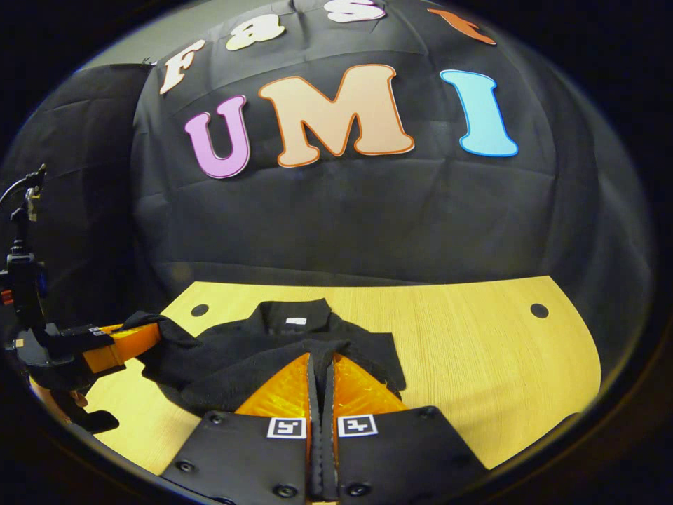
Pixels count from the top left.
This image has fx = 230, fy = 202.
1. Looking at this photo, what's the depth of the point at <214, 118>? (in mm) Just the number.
533
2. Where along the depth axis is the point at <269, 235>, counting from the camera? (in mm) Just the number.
661
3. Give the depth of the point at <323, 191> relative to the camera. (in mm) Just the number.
578
